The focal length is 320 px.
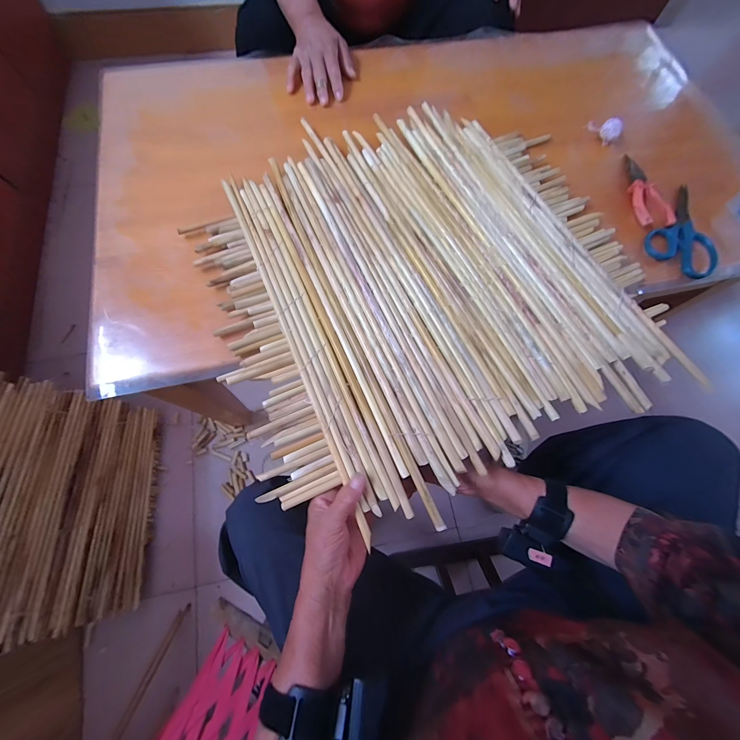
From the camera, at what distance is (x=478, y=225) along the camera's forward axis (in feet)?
1.48

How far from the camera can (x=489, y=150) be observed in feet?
1.62

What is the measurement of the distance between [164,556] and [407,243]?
0.81 meters

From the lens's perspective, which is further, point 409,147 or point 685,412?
point 685,412

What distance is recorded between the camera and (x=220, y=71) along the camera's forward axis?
23.62 inches

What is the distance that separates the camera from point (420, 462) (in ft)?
1.13

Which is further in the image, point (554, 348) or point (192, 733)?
point (192, 733)

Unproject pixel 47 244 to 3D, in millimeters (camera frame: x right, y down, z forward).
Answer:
(-861, -333, 849)

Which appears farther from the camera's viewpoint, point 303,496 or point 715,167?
point 715,167

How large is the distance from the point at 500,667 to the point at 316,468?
221 mm

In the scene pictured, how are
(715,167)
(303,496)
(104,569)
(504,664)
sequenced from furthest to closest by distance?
(104,569), (715,167), (303,496), (504,664)

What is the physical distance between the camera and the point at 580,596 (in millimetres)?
369

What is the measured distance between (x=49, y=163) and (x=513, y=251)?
4.212 ft

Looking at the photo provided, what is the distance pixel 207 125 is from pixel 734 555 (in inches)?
34.31

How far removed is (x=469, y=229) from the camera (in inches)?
17.63

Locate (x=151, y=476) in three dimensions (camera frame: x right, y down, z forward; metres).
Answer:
(-0.498, 0.243, 0.725)

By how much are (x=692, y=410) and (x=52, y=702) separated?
174.2 cm

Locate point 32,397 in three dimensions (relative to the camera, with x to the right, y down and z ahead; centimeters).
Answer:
(-62.8, 5.1, 59.2)

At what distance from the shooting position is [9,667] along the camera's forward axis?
55.0cm

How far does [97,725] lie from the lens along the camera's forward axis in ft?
2.00

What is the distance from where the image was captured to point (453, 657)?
0.31m

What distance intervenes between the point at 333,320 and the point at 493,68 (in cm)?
59.2

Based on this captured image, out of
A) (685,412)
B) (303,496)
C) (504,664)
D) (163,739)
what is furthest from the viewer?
(685,412)
